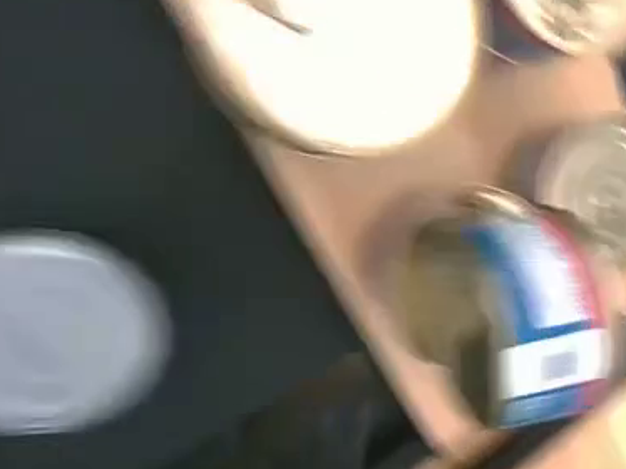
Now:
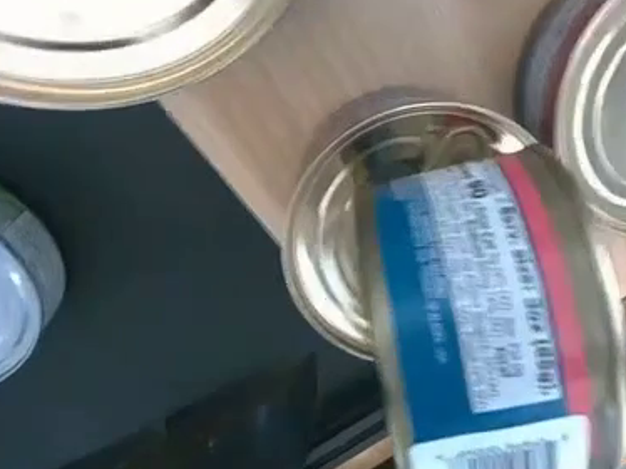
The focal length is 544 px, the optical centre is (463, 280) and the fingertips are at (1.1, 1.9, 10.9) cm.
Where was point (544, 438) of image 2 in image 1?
[580, 344]
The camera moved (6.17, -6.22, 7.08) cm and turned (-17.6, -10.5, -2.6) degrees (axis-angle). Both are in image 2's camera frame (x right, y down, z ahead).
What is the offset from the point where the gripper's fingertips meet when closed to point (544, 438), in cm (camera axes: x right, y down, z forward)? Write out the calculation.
In image 1: (580, 344)
Lens distortion: small
With the camera's turn undone = (580, 344) rotated by (17.6, 10.5, 2.6) degrees = (693, 182)
Parallax in y = 182 - 438 = -256 px
Pixels from centre = 182 - 280 = -98 px
Depth = (focal length * move down - pixels from centre * move ahead) / parallax = (544 * (-6.22) - (-98) * 7.08) / (-256) = (-3383.68 - (-693.84)) / (-256) = -2689.84 / (-256) = 10.5 cm
Right of the camera = (x - centre x) * depth / focal length = (544 - 463) * 10.5 / 544 = 1.6 cm
Down from the camera = (y - centre y) * depth / focal length = (438 - 280) * 10.5 / 544 = 3.0 cm
From the fingertips = (right, down, depth) - fingertips = (1.6, 3.0, 10.5) - (1.1, 1.9, 10.9) = (0.5, 1.1, -0.4) cm
Between the fingers? yes
